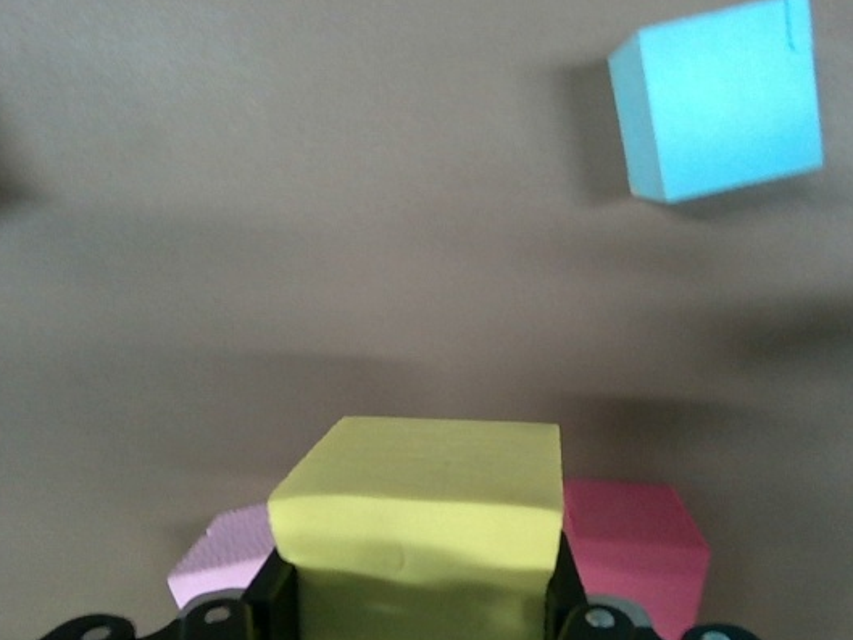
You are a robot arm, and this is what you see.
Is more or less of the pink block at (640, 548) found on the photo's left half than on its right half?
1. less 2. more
1. less
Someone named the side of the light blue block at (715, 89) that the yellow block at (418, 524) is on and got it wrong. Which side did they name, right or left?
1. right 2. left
1. right
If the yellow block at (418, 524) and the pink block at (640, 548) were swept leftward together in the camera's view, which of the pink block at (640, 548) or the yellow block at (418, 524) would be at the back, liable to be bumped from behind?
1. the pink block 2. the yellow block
1. the pink block
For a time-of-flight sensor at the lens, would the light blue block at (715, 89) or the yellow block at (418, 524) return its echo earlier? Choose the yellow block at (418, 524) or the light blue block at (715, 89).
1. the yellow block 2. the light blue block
1. the yellow block
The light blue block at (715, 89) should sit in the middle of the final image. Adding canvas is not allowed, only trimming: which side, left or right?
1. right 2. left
2. left
